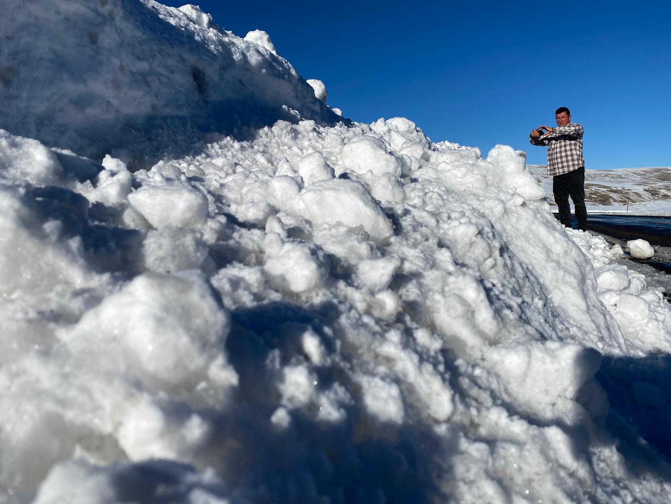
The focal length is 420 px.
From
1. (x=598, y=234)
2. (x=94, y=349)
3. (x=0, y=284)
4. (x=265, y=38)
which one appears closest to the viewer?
(x=94, y=349)

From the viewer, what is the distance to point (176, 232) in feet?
5.43

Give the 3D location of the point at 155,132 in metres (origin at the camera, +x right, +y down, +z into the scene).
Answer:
(-1.32, -0.88, 3.08)

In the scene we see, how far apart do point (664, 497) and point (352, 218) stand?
1.74 m

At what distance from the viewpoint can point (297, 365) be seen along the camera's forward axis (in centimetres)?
129

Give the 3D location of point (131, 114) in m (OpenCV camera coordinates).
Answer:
(-1.48, -0.99, 3.04)

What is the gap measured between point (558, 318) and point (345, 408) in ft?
6.48

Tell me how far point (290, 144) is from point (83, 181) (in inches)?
86.2

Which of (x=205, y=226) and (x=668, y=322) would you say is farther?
(x=668, y=322)

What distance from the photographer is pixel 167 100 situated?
326 centimetres

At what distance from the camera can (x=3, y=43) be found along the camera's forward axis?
8.13 ft

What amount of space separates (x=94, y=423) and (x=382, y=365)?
35.1 inches

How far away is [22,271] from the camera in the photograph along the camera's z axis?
128 centimetres

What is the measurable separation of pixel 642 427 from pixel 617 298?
1.62 meters

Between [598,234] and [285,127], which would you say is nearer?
[285,127]

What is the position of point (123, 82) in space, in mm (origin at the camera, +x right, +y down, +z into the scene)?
(-1498, -1193, 2957)

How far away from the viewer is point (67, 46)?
2748mm

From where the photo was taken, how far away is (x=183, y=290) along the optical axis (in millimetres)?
1135

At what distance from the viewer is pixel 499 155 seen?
3.71 m

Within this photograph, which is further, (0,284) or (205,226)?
(205,226)

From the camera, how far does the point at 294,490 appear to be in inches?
39.6

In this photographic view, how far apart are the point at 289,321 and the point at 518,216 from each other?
2498 millimetres

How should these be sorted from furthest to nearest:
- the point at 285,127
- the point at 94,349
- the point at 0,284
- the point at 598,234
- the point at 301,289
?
the point at 598,234, the point at 285,127, the point at 301,289, the point at 0,284, the point at 94,349
